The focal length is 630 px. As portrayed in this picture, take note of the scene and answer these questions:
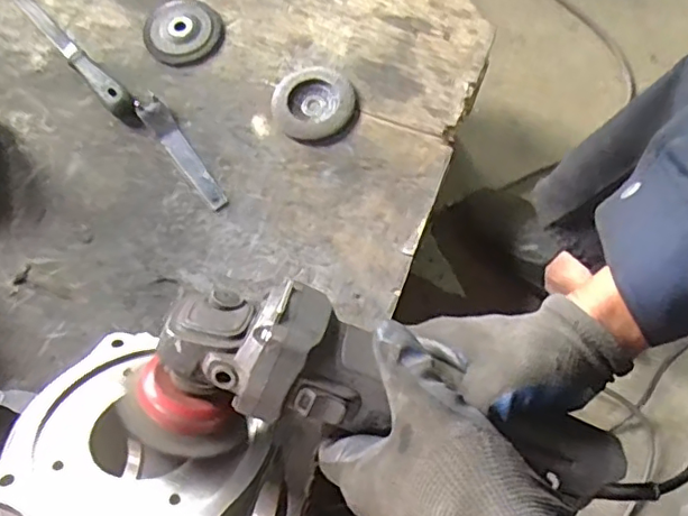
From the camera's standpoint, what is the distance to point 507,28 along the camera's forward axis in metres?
0.988

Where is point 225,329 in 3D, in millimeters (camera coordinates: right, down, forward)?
(-67, 40, 354)

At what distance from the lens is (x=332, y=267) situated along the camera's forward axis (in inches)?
26.61

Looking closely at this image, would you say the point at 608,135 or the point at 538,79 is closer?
the point at 608,135

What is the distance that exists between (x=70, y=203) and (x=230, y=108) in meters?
0.217

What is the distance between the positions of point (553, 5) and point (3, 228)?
871mm

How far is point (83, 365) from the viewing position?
44.1 cm

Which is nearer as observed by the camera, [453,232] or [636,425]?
[636,425]

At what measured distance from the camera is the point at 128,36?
0.812 m

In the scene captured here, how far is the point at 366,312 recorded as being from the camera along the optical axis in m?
0.652

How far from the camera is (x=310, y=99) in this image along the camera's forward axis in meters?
0.753

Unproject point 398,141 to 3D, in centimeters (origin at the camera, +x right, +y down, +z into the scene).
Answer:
(6.3, -13.3, 72.1)

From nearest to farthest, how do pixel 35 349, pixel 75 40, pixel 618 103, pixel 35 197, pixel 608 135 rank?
1. pixel 608 135
2. pixel 35 349
3. pixel 35 197
4. pixel 75 40
5. pixel 618 103

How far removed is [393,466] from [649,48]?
37.08 inches

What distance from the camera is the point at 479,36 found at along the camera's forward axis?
2.475ft

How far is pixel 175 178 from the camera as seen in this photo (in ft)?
2.394

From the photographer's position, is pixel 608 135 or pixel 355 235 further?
pixel 355 235

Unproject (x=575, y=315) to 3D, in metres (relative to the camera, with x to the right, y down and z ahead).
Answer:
(0.131, 0.033, 0.358)

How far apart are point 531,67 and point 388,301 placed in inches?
20.36

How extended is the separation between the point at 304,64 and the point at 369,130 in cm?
12.4

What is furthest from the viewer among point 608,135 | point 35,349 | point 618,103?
point 618,103

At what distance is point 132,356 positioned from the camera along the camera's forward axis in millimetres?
450

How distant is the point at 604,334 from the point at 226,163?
501mm
